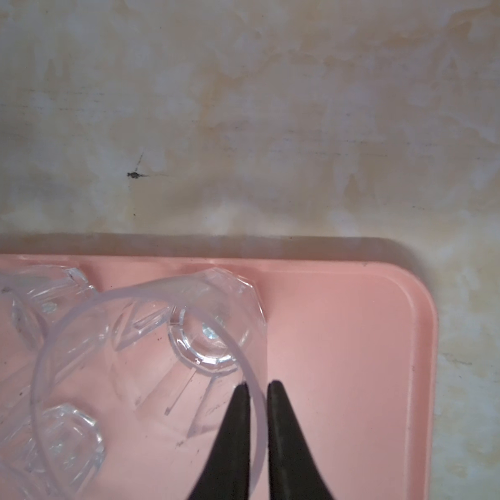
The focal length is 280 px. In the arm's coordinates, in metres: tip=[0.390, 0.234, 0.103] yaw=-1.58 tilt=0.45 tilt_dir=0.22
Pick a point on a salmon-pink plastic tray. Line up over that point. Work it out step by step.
Salmon-pink plastic tray: at (350, 315)
Going straight down, the gripper lands at: (269, 317)
Offset right in the picture ≈ 0.051 m
Offset up in the picture ≈ 0.002 m
Picture right, in the arm's axes = (cos(yaw), sin(yaw)) = (cos(-1.58), sin(-1.58)) = (-0.009, -1.000)
Picture up, in the arm's axes = (-sin(yaw), cos(yaw)) = (1.000, -0.009)
Move = offset right × picture right + offset up × picture up = 0.051 × (-0.009, -1.000) + 0.002 × (1.000, -0.009) = (0.002, -0.051) m
Goal = tip + move = (0.390, 0.234) + (0.002, -0.051) = (0.392, 0.183) m
Distance to move = √(0.002² + (-0.051)²) = 0.051 m
Lined up already (within 0.02 m)? 0.051 ≥ 0.02, so no
